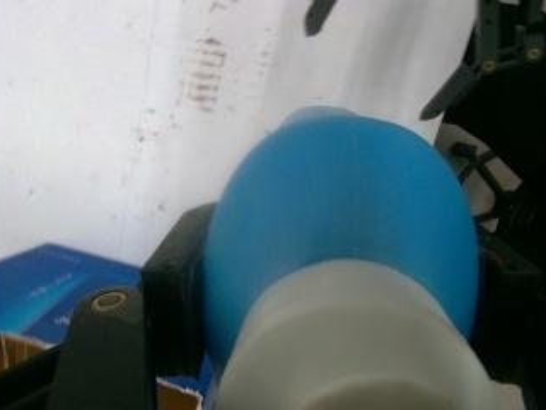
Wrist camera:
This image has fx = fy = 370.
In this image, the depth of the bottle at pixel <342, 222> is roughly 7 cm.
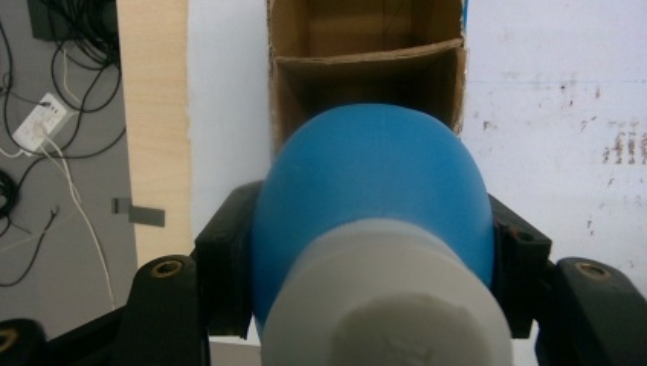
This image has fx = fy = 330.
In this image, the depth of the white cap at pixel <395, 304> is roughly 5 cm.
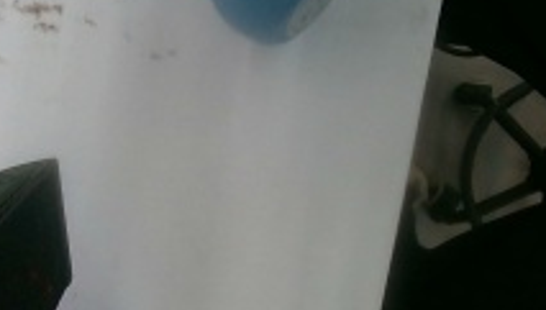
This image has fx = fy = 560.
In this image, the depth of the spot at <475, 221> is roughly 107 cm.
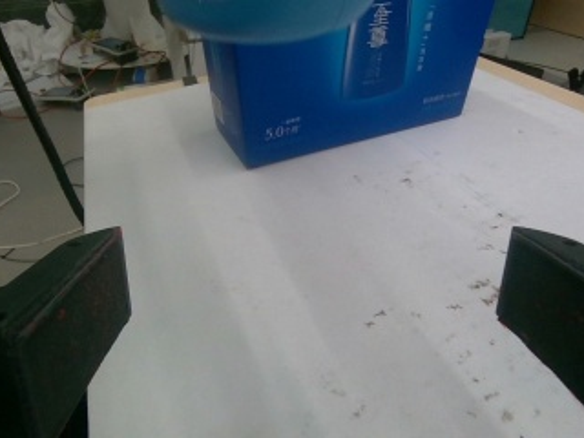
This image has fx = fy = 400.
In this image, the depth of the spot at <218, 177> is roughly 44 cm.
